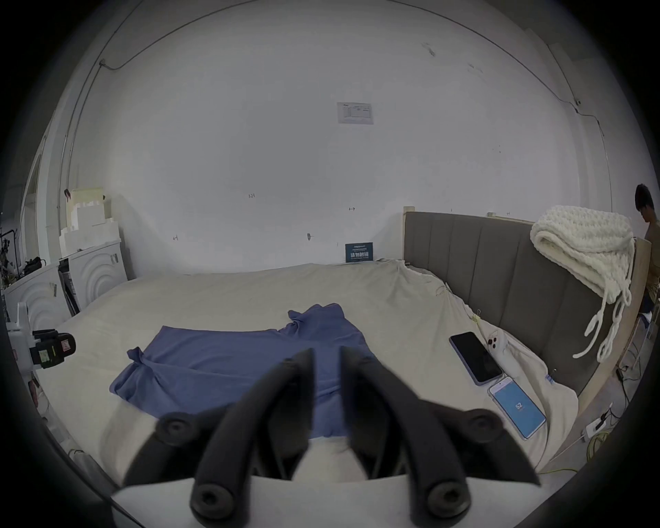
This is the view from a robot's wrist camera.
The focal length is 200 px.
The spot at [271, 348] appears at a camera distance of 0.451 meters.
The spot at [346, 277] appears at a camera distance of 0.923 meters.
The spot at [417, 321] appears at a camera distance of 0.510 meters.
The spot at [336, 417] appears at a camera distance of 0.268 meters.
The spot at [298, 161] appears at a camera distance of 1.057 meters.
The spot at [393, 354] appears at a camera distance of 0.407 meters.
